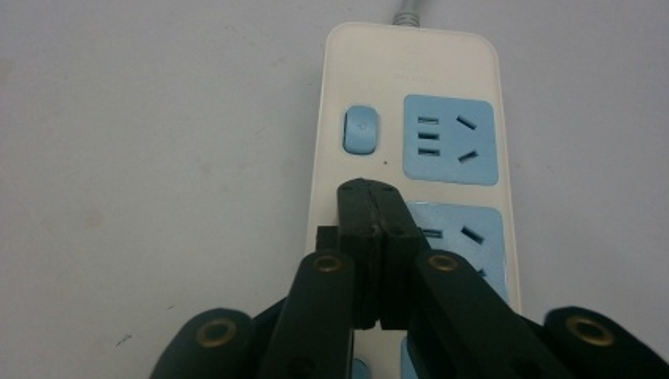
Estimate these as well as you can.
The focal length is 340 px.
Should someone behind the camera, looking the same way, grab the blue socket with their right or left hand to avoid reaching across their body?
right
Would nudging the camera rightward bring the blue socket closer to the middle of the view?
yes
